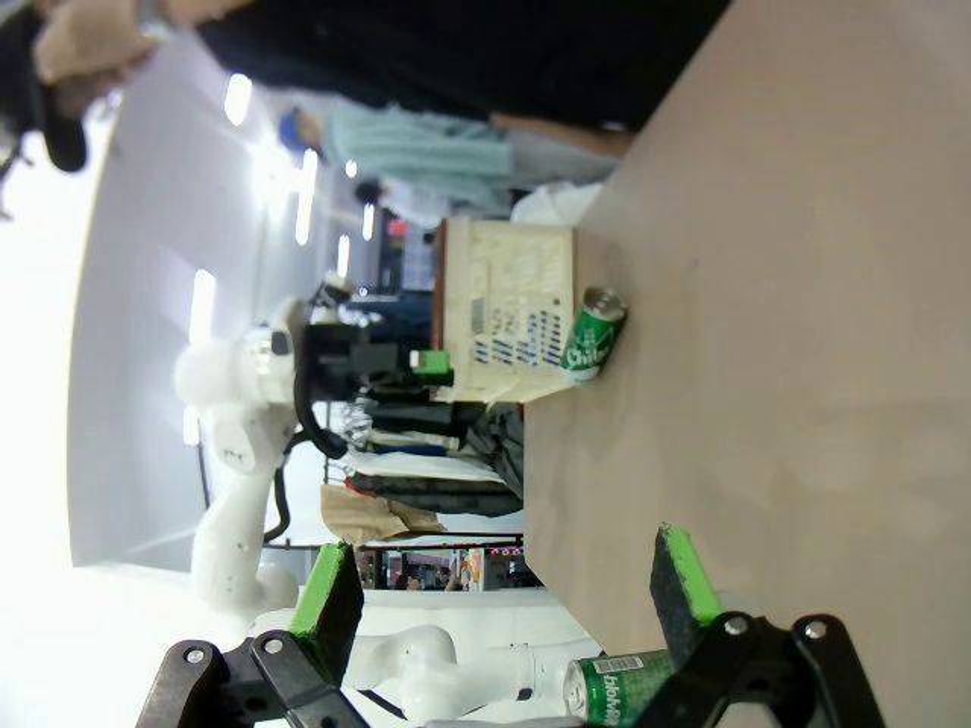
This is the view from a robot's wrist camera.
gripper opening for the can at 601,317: 0.051 m
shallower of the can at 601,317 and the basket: the can
